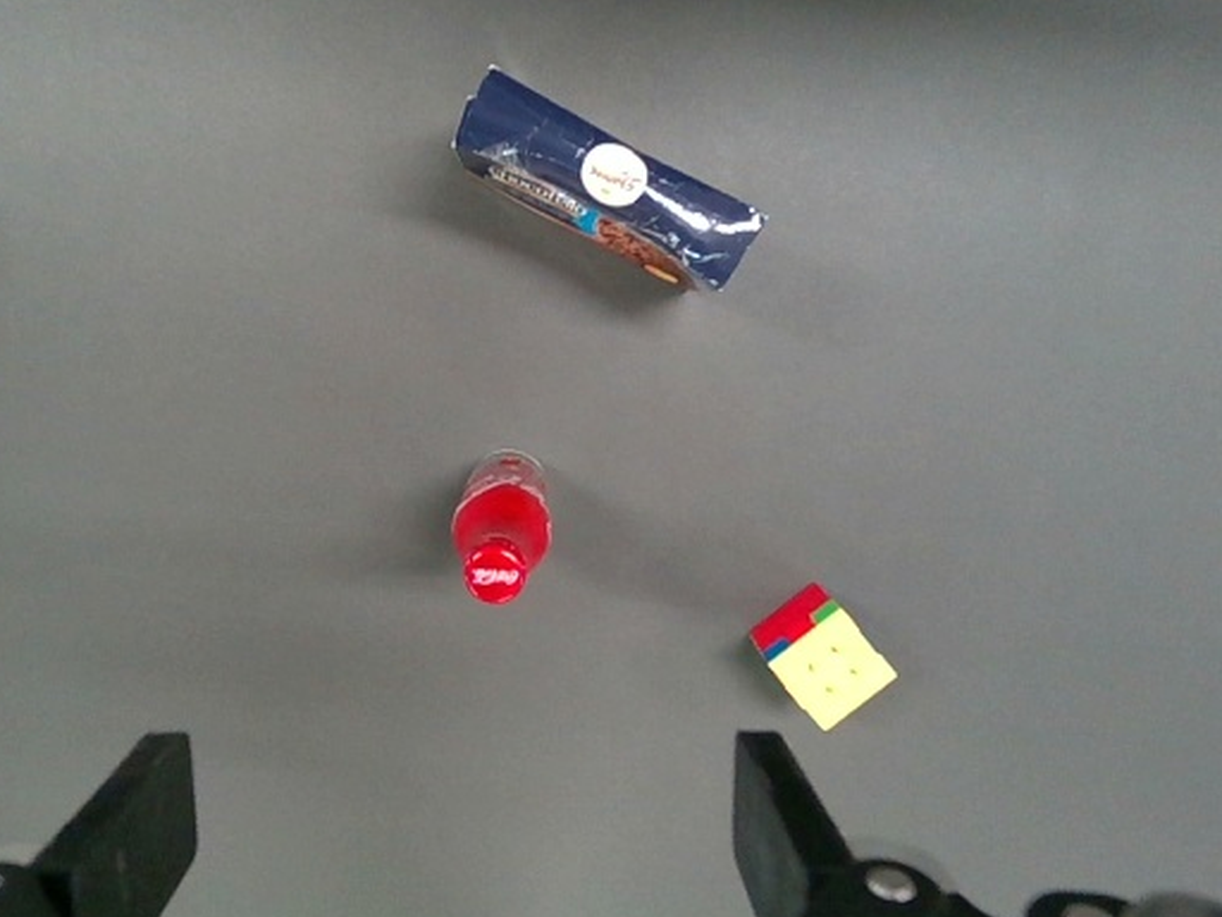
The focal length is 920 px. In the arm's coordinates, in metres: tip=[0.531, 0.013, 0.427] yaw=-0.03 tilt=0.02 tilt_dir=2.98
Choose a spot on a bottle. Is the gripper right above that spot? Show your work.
Bottle: at (504, 509)
Spot straight below the gripper: (512, 430)
Offset right in the image ≈ -0.001 m
Offset up in the image ≈ -0.022 m
Image right, in the arm's axes = (cos(yaw), sin(yaw)) = (cos(-0.03), sin(-0.03)) = (1.000, -0.030)
Image up, in the arm's axes = (-sin(yaw), cos(yaw)) = (0.030, 1.000)
Move = offset right × image right + offset up × image up = -0.001 × (1.000, -0.030) + (-0.022) × (0.030, 1.000) = (-0.002, -0.022) m
Target = tip + move = (0.531, 0.013) + (-0.002, -0.022) = (0.529, -0.009) m
Length of the move = √((-0.002)² + (-0.022)²) = 0.022 m
Lined up (within 0.02 m)? 0.022 ≥ 0.02, so no
